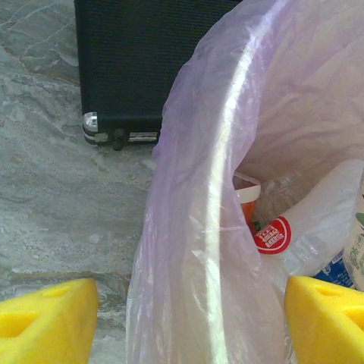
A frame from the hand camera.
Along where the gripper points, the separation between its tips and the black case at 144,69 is 29.6 cm.
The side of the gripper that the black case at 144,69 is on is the left.
